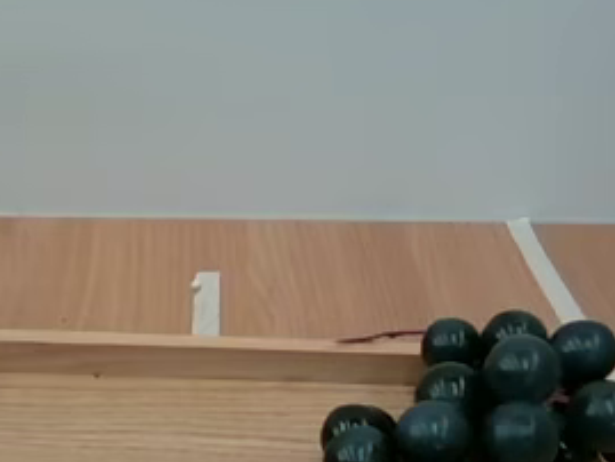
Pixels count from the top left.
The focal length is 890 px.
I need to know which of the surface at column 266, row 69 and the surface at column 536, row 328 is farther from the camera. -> the surface at column 266, row 69
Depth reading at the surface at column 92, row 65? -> 450 mm
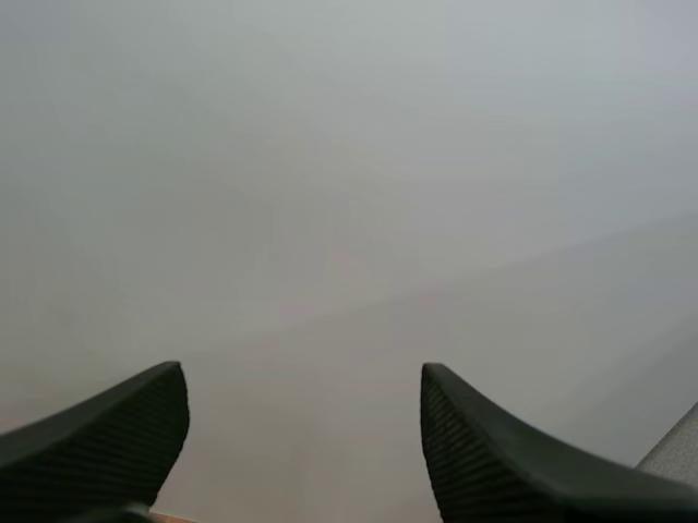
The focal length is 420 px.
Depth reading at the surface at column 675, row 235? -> 342 mm
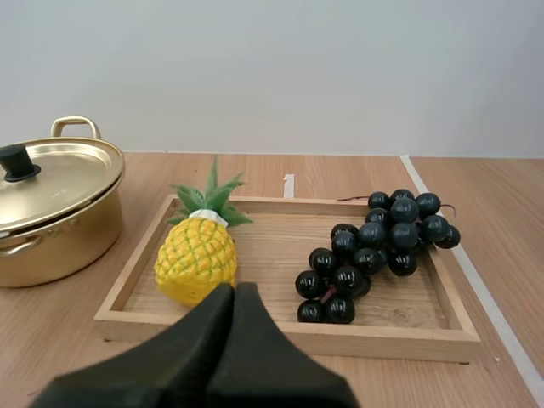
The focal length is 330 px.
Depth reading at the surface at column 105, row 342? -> 243 mm
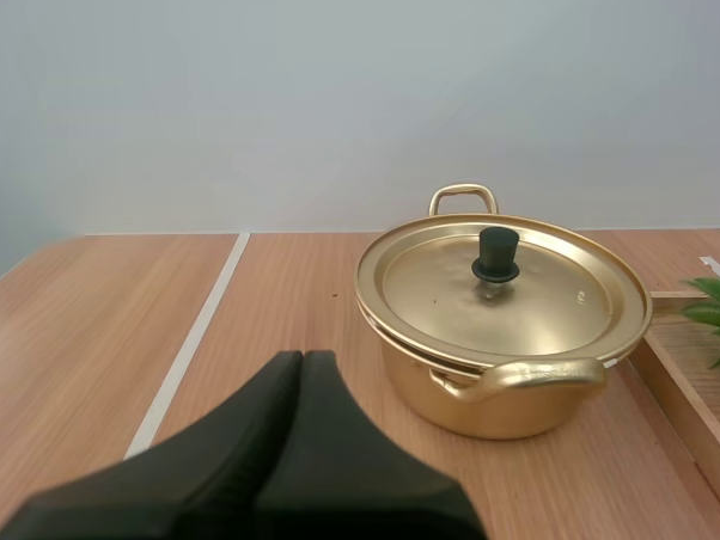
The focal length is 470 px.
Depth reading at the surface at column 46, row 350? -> 351 mm
